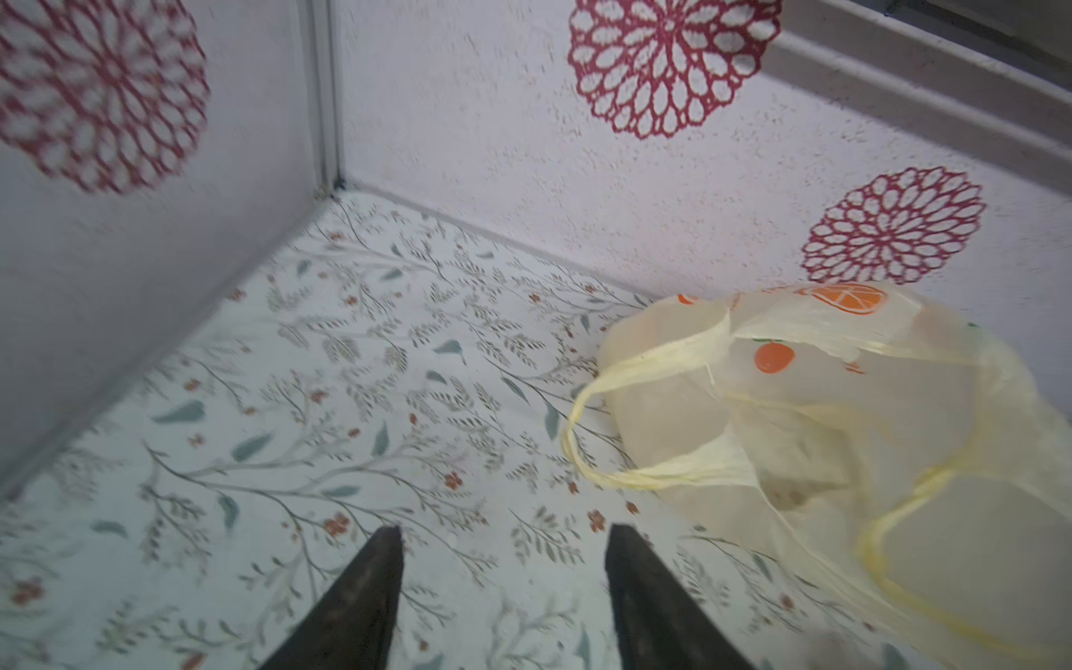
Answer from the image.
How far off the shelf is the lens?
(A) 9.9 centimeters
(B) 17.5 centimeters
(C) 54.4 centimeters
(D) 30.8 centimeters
D
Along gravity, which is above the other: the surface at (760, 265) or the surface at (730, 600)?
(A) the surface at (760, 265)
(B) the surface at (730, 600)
A
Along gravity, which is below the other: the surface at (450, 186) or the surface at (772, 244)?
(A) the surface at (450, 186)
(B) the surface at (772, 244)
A
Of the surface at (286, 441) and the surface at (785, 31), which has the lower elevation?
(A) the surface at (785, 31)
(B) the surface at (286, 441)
B
